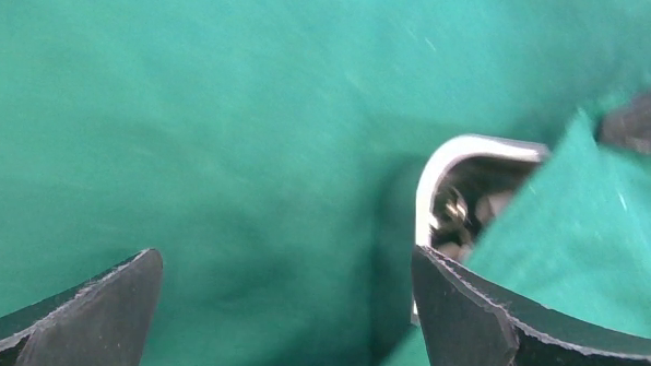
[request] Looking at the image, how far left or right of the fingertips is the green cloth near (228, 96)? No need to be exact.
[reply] 0.03 metres to the left
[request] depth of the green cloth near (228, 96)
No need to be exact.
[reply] 0.19 metres
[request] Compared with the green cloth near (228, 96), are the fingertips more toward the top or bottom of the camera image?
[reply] bottom
